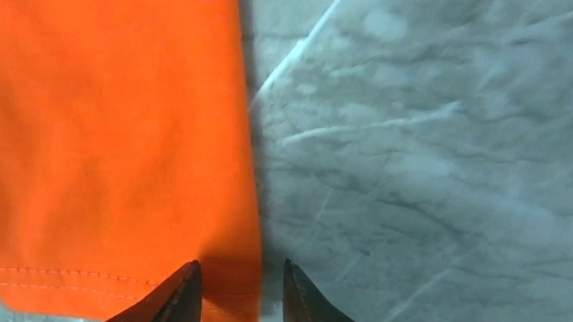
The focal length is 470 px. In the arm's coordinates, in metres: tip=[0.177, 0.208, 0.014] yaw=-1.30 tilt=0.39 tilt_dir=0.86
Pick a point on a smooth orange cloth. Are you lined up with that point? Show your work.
Smooth orange cloth: at (58, 135)
Where the gripper would land: (240, 274)
Error right in the image ≈ -0.056 m
Error up in the image ≈ 0.041 m
Image right, in the arm's axes = (cos(yaw), sin(yaw)) = (cos(-1.30), sin(-1.30)) = (0.267, -0.964)
Image up, in the arm's axes = (-sin(yaw), cos(yaw)) = (0.964, 0.267)
Move = error right · image right + error up · image up = -0.056 · (0.267, -0.964) + 0.041 · (0.964, 0.267) = (0.025, 0.065) m
New position = tip + move = (0.177, 0.208) + (0.025, 0.065) = (0.202, 0.273) m
Length of the move = √(0.025² + 0.065²) = 0.070 m
Lined up (within 0.02 m)? 0.070 ≥ 0.02, so no
